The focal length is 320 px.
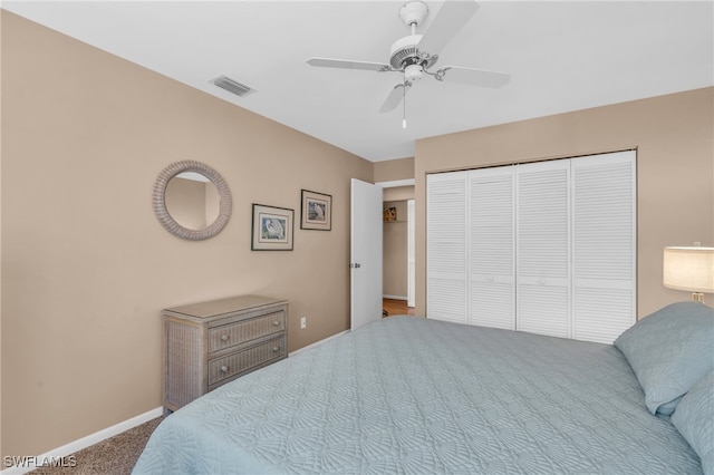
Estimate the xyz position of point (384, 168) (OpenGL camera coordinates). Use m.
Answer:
(0.41, 1.03, -4.82)

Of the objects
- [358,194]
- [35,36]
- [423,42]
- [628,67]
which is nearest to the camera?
[423,42]

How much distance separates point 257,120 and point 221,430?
271 cm

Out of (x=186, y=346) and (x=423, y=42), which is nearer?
(x=423, y=42)

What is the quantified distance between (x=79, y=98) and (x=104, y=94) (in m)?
0.14

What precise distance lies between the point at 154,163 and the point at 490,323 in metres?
3.38

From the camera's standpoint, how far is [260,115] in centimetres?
308

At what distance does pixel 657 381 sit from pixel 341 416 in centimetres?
115

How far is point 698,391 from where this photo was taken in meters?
0.99

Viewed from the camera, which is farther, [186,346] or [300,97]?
[300,97]

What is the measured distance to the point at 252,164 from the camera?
9.86 feet

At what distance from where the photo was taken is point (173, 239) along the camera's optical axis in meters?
2.39

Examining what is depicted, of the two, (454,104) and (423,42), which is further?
(454,104)

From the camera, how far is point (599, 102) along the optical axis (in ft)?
9.23

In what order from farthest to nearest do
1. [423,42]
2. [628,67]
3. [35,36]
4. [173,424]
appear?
[628,67], [35,36], [423,42], [173,424]

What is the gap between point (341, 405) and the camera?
3.89 ft

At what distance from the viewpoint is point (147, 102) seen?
2260 mm

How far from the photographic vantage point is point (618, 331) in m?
2.83

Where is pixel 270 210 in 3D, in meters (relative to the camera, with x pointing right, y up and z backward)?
(-0.86, 0.27, -3.18)

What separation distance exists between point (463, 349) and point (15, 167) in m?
2.62

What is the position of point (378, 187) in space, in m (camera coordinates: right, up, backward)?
(0.31, 0.72, -4.63)

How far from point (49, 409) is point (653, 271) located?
4360 mm

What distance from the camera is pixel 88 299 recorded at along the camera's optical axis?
1.97 metres
